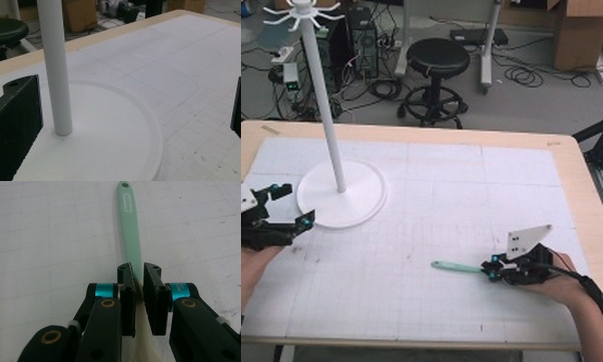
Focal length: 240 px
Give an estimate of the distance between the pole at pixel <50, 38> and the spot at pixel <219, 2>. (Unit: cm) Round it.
443 cm or so.
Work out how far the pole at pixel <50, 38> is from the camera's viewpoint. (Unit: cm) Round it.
Maybe 19 cm.
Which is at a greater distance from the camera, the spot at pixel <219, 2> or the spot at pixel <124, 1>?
The farther one is the spot at pixel <219, 2>.
